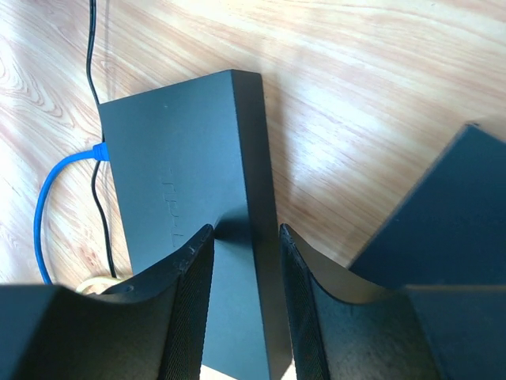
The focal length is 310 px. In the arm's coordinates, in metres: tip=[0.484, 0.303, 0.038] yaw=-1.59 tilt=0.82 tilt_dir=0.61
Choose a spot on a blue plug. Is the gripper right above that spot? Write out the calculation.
Blue plug: pixel (100, 152)
Going straight down, the gripper lands at: (247, 230)
Gap right in the picture ≈ -0.123 m
Gap up in the picture ≈ 0.030 m
Picture right, in the arm's axes = (cos(yaw), sin(yaw)) = (cos(-1.59), sin(-1.59)) = (-0.019, -1.000)
Picture up, in the arm's axes = (-sin(yaw), cos(yaw)) = (1.000, -0.019)
Move = gap right × picture right + gap up × picture up = -0.123 × (-0.019, -1.000) + 0.030 × (1.000, -0.019) = (0.032, 0.122) m
Target = tip + move = (0.484, 0.303) + (0.032, 0.122) = (0.516, 0.425) m
Length of the move = √(0.032² + 0.122²) = 0.126 m
Lined up (within 0.02 m)? 0.126 ≥ 0.02, so no
